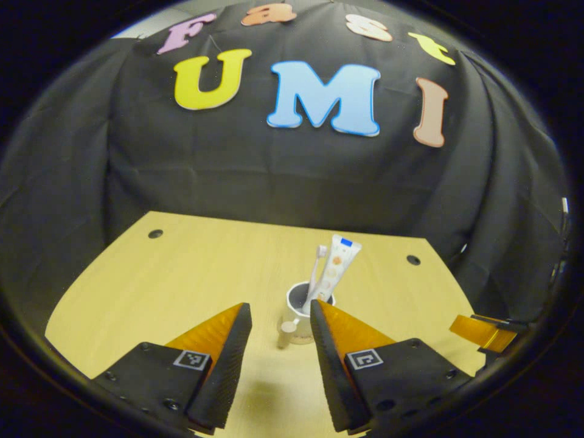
Question: Could you check which is nearer to the camera, the point at <247, 173> or the wooden desktop at <202, 267>? Answer in a sentence.
Answer: The closer one is the wooden desktop at <202, 267>.

Question: Need depth of the point at <379, 198> from the camera. (in inches) Tell me briefly.
Answer: Around 26 in.

Question: dist the wooden desktop at <202, 267> to the point at <151, 146>? (in inches) Tell me briefly.
Answer: Roughly 23 in.

Question: Is the point at <151, 146> less than 10 in out from the lens? Return a boolean.
Answer: false

Question: How far is the point at <345, 175> located from the point at <247, 173>? (in inches) Tell me briefly.
Answer: Best guess: 13 in.

Question: Range to the point at <278, 219>? (in inches) Tell me briefly.
Answer: 28 in.

Question: How far do you reckon the point at <161, 115> is from the point at <379, 198>? (in inches) Answer in a sentence.
Answer: They're about 35 in apart.

